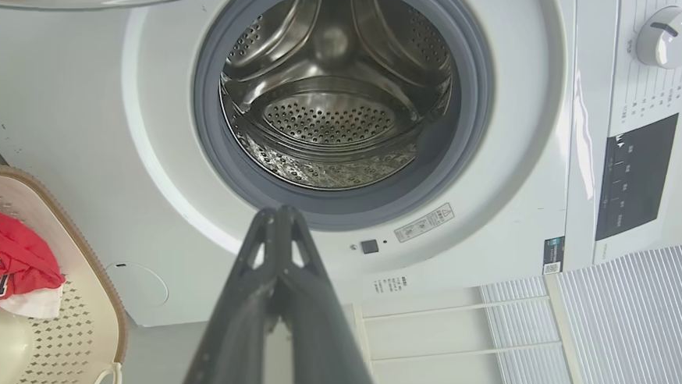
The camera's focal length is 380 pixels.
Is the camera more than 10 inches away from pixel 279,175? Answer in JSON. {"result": true}
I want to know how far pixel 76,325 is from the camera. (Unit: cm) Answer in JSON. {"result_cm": 46.9}
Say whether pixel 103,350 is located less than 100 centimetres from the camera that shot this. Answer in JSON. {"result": true}
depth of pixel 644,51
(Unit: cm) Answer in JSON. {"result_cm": 40.6}
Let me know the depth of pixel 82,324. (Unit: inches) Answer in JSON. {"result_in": 18.5}
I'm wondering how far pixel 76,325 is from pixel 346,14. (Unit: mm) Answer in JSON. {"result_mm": 698}
